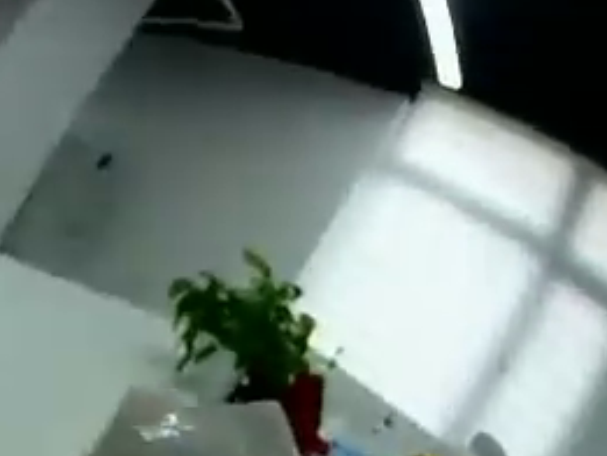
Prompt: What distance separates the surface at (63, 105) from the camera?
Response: Estimated at 289.0 centimeters.

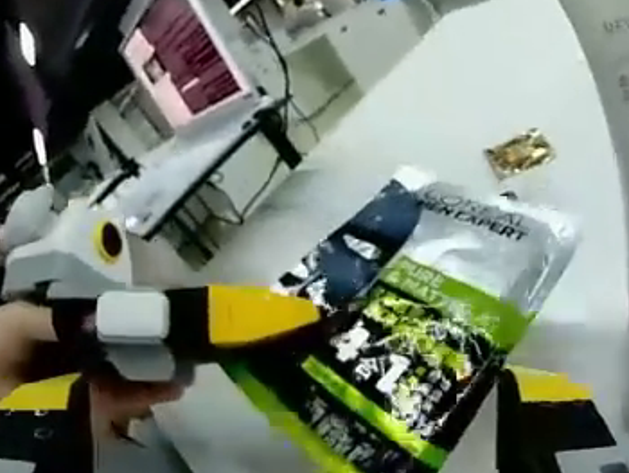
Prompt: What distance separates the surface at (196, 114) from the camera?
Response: Estimated at 63.1 centimeters.

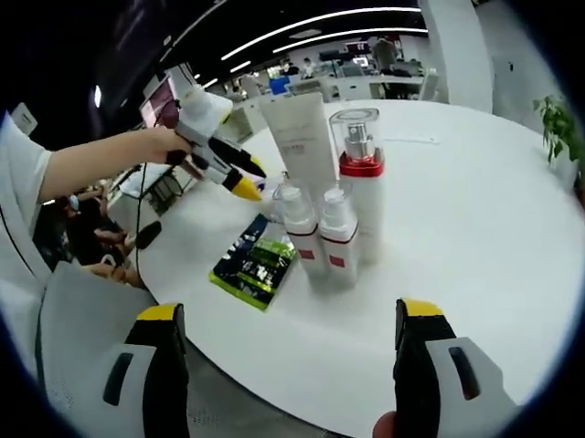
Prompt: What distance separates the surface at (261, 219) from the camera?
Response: Estimated at 33.9 centimeters.

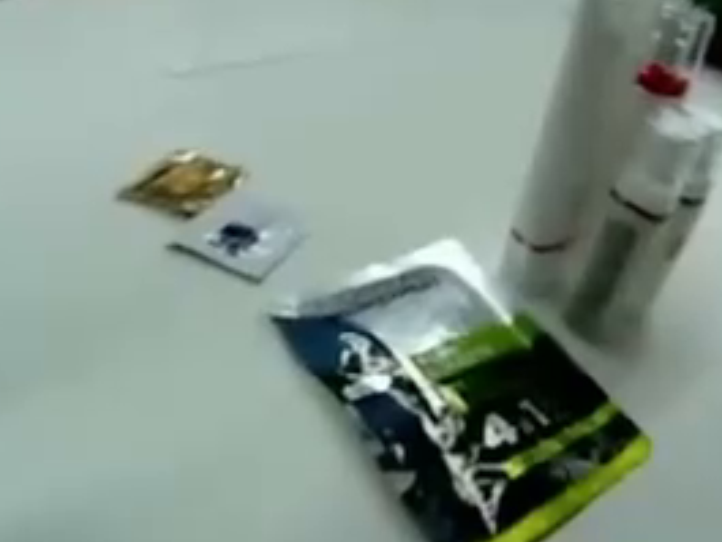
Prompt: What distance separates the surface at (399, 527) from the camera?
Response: Estimated at 19.8 centimeters.

